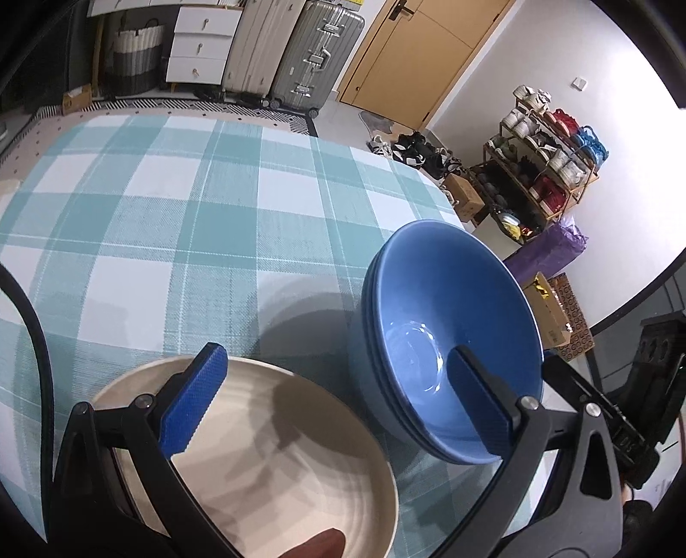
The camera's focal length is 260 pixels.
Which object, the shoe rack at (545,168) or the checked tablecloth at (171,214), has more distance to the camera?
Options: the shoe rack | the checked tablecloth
the shoe rack
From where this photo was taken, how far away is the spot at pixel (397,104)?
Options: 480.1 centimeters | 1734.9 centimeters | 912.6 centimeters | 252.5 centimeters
252.5 centimeters
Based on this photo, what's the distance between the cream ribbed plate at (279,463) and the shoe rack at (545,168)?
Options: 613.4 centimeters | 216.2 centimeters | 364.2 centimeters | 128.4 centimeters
216.2 centimeters
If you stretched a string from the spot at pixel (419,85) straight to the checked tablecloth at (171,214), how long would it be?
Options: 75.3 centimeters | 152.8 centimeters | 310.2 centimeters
310.2 centimeters
